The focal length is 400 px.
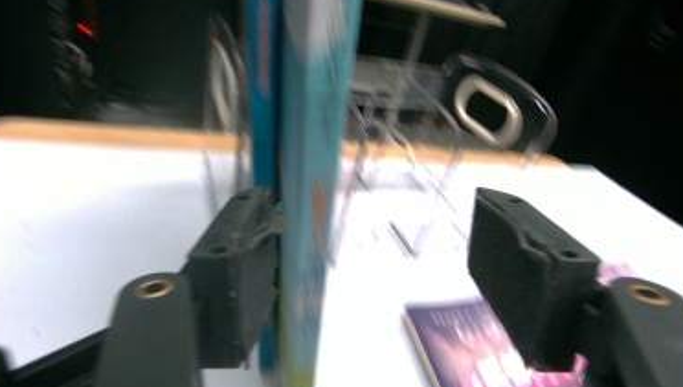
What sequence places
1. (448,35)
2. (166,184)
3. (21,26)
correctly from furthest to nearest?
(448,35) → (21,26) → (166,184)

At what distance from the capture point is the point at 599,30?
1358 millimetres

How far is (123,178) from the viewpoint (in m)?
0.341

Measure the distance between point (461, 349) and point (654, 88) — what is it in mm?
1507

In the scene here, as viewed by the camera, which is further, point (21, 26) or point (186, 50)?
point (186, 50)

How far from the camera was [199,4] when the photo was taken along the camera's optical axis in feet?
4.844

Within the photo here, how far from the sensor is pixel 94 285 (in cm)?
24.8

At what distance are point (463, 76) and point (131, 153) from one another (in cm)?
33.0

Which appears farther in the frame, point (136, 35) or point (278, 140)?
point (136, 35)

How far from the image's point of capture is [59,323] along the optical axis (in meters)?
0.223

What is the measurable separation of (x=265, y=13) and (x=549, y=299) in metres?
0.104

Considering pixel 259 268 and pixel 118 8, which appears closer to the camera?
pixel 259 268

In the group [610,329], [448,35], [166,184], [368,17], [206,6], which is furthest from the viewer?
[448,35]

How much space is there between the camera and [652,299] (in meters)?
0.063

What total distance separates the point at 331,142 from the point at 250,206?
0.026m

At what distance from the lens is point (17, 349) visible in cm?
20.6

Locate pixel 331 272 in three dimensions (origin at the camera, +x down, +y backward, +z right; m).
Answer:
(0.061, -0.310, -0.008)

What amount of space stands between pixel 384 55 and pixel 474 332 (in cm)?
193.1

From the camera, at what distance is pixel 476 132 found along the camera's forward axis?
0.378 m

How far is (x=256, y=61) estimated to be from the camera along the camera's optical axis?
4.86 inches

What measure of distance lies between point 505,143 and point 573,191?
10.66 inches

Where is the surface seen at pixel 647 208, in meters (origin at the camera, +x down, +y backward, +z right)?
(0.021, -0.568, 0.433)

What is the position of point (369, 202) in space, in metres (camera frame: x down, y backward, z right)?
(0.009, -0.402, 0.028)
